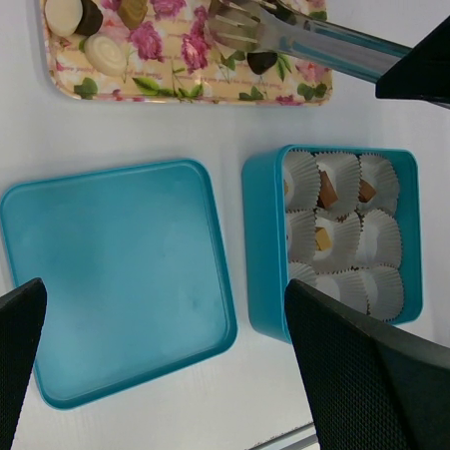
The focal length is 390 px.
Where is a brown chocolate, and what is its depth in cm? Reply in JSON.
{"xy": [328, 197], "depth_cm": 41.7}
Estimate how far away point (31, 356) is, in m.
0.13
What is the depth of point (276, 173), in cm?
34.5
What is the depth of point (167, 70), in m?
0.36
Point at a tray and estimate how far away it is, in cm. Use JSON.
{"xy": [123, 244], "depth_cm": 34.3}
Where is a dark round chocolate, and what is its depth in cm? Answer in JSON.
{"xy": [259, 62], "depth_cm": 38.3}
